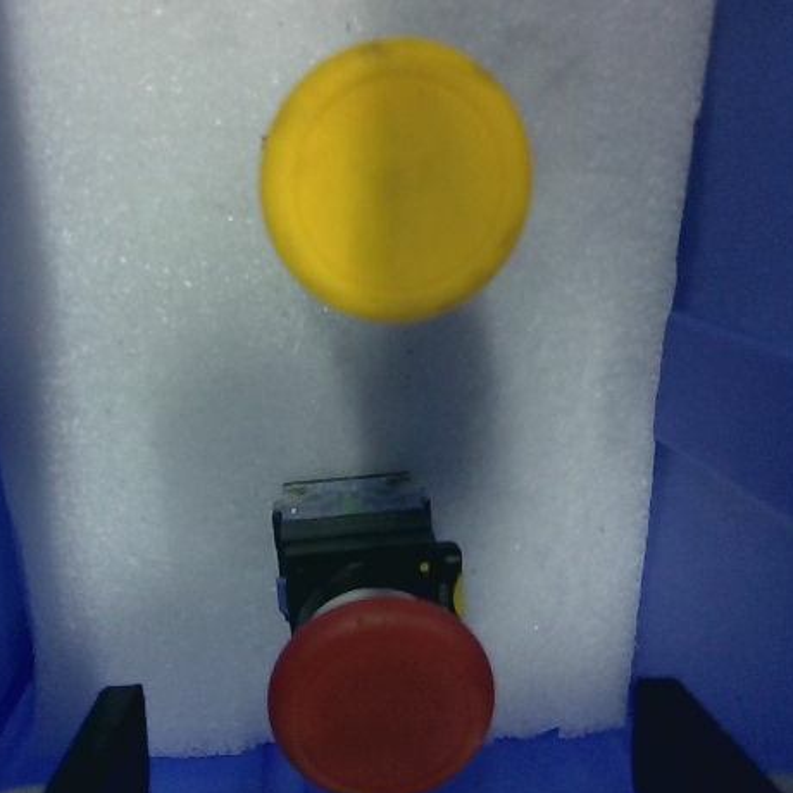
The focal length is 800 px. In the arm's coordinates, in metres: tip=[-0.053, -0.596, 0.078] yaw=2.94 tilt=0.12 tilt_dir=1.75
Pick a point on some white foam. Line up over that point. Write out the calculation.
White foam: at (112, 433)
Going straight down, the gripper lands at: (383, 703)
Gap right in the picture ≈ -0.060 m
Gap up in the picture ≈ 0.046 m
Picture right, in the arm's axes = (cos(yaw), sin(yaw)) = (cos(2.94), sin(2.94)) = (-0.980, 0.200)
Picture up, in the arm's axes = (-sin(yaw), cos(yaw)) = (-0.200, -0.980)
Move = gap right × picture right + gap up × picture up = -0.060 × (-0.980, 0.200) + 0.046 × (-0.200, -0.980) = (0.050, -0.057) m
New position = tip + move = (-0.053, -0.596) + (0.050, -0.057) = (-0.003, -0.653) m
Distance to move = √(0.050² + (-0.057)²) = 0.076 m
Already lined up (within 0.02 m)? 0.076 ≥ 0.02, so no
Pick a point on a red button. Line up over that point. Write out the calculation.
Red button: at (381, 695)
Going straight down, the gripper lands at: (383, 703)
Gap right in the picture ≈ -0.003 m
Gap up in the picture ≈ 0.018 m
Picture right, in the arm's axes = (cos(yaw), sin(yaw)) = (cos(2.94), sin(2.94)) = (-0.980, 0.200)
Picture up, in the arm's axes = (-sin(yaw), cos(yaw)) = (-0.200, -0.980)
Move = gap right × picture right + gap up × picture up = -0.003 × (-0.980, 0.200) + 0.018 × (-0.200, -0.980) = (-0.001, -0.018) m
New position = tip + move = (-0.053, -0.596) + (-0.001, -0.018) = (-0.054, -0.614) m
Distance to move = √((-0.001)² + (-0.018)²) = 0.018 m
Already lined up (within 0.02 m)? 0.018 < 0.02, so yes
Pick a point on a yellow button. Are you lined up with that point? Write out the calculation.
Yellow button: at (395, 178)
Going straight down, the gripper lands at: (383, 703)
Gap right in the picture ≈ -0.001 m
Gap up in the picture ≈ 0.099 m
Picture right, in the arm's axes = (cos(yaw), sin(yaw)) = (cos(2.94), sin(2.94)) = (-0.980, 0.200)
Picture up, in the arm's axes = (-sin(yaw), cos(yaw)) = (-0.200, -0.980)
Move = gap right × picture right + gap up × picture up = -0.001 × (-0.980, 0.200) + 0.099 × (-0.200, -0.980) = (-0.019, -0.097) m
New position = tip + move = (-0.053, -0.596) + (-0.019, -0.097) = (-0.072, -0.693) m
Distance to move = √((-0.019)² + (-0.097)²) = 0.099 m
Lined up (within 0.02 m)? 0.099 ≥ 0.02, so no
